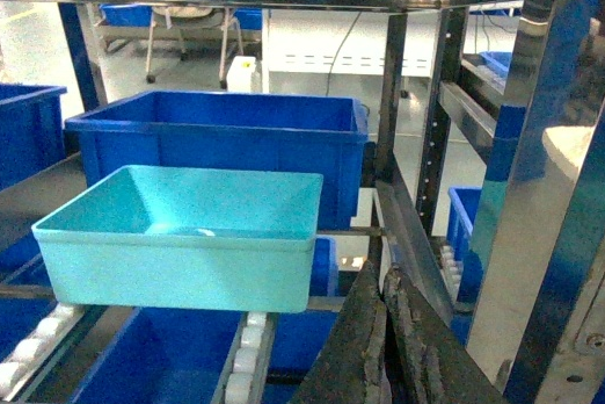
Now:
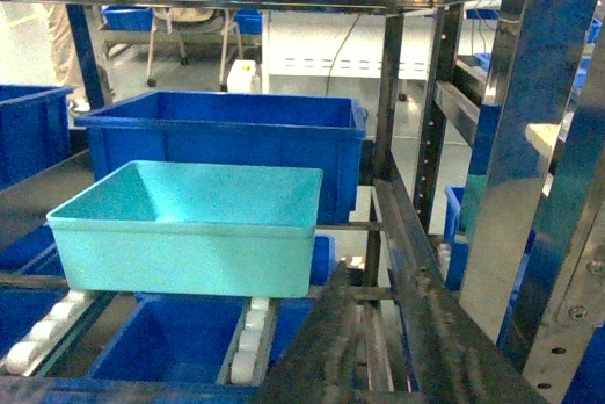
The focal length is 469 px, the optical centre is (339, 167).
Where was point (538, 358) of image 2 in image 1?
[552, 384]
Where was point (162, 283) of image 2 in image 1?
[155, 297]
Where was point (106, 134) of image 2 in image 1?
[97, 137]
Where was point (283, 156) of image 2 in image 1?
[282, 160]
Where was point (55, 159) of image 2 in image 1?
[47, 161]
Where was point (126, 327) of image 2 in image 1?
[121, 337]
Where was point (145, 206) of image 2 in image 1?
[138, 212]
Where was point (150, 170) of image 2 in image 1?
[143, 175]
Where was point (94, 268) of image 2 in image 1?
[83, 282]
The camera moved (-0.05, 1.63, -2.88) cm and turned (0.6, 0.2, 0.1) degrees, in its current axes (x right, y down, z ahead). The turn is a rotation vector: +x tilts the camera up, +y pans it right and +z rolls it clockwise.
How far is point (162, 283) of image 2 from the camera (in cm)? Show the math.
In image 1: (155, 297)
Lens distortion: small
Without the rotation = (155, 297) rotated by (-0.6, -0.2, -0.1) degrees = (153, 303)
Disparity in y = 303 - 283 = 20 px
Pixels from centre = 303 - 167 = 136 px
Depth = (focal length * move down - pixels from centre * move ahead) / disparity = (469 * 1.63 - 136 * (-2.88)) / 20 = (764.47 - (-391.68)) / 20 = 1156.15 / 20 = 57.8 cm
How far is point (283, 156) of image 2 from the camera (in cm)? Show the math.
In image 1: (282, 160)
Lens distortion: small
Without the rotation = (282, 160) rotated by (-0.6, -0.2, -0.1) degrees = (280, 165)
Disparity in y = 165 - 156 = 9 px, too small to triangulate
Estimated depth ~ 78.2 cm
